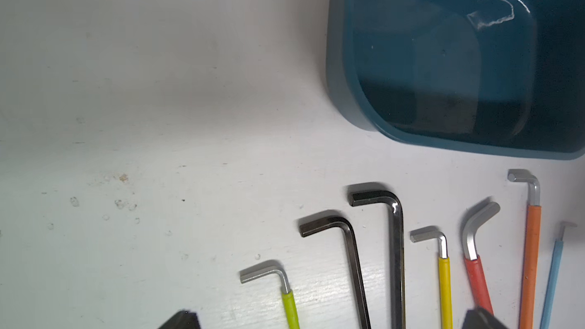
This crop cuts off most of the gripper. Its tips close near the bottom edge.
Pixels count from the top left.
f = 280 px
To be level with the hex key near (327, 222), the gripper must still advance 110 mm.
Lining my fingers up with the hex key near (327, 222) takes a sideways move of 4 mm left.
